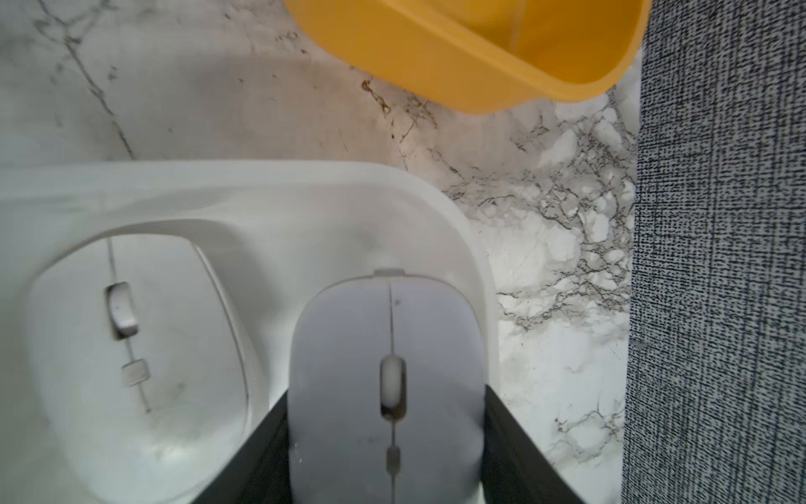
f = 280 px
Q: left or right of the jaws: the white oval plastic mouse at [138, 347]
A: Left.
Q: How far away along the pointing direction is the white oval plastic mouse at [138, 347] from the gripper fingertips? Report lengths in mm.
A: 11 mm.
